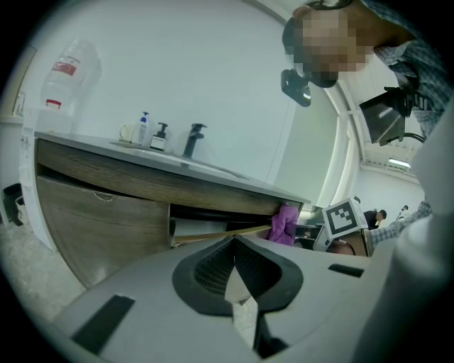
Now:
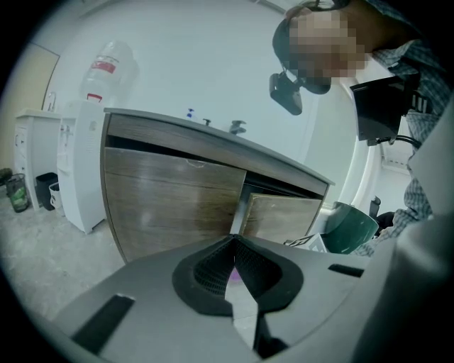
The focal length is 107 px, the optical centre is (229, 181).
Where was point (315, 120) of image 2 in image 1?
[292, 123]
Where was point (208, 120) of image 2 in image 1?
[164, 124]
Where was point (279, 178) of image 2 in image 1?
[224, 208]
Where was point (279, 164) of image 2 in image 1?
[220, 191]
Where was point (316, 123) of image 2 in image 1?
[293, 126]
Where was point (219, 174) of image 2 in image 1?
[134, 209]
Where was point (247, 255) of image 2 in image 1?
on the gripper
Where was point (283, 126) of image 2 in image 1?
[255, 129]
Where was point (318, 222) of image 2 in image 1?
hidden
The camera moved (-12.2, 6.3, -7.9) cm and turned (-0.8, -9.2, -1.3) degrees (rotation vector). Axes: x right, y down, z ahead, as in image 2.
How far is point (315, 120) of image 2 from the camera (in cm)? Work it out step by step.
In image 1: (292, 123)
Lens distortion: too large to triangulate
Estimated depth ≈ 78.1 cm
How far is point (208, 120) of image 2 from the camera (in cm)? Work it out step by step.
In image 1: (164, 124)
Lens distortion: too large to triangulate
Estimated depth ≈ 60.2 cm
